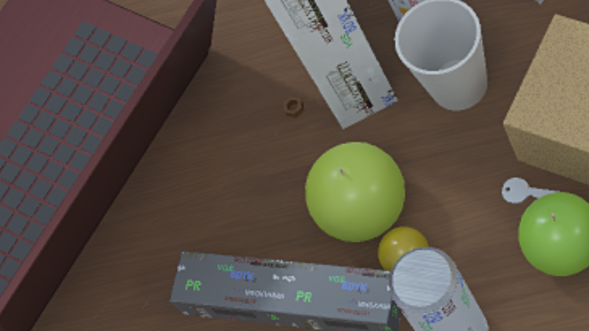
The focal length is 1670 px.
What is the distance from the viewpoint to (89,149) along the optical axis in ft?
5.012

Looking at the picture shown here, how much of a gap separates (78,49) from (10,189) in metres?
0.148

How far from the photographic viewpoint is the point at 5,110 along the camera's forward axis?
5.162ft

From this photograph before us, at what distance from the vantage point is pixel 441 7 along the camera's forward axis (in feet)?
4.602

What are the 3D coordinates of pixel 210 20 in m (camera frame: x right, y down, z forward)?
(-0.072, -0.125, 1.442)

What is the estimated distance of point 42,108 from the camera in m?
1.562

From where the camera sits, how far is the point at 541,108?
1.343m

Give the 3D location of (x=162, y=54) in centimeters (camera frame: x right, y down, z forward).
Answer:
(-10.5, -8.9, 133.3)

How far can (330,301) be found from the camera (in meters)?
1.371

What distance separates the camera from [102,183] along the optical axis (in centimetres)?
139.0

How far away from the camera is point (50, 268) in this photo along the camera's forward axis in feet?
4.564

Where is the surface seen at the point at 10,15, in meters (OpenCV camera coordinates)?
(-0.272, -0.144, 1.618)

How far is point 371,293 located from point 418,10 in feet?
0.792

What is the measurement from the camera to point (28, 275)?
1.297 m
